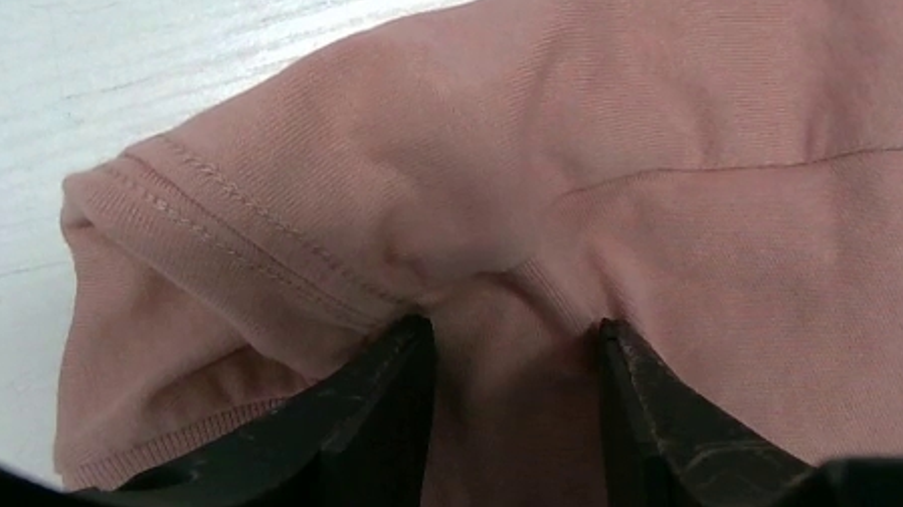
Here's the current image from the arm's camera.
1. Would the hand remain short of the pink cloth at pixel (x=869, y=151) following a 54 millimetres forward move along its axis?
No.
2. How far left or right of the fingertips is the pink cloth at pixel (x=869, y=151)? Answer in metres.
right by 0.067
